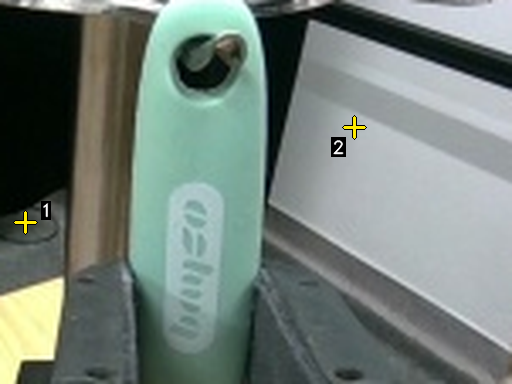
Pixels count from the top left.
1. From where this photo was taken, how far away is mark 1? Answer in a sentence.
It's 79.5in away.
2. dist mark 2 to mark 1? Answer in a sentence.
I get 36.5in.
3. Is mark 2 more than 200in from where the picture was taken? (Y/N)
N.
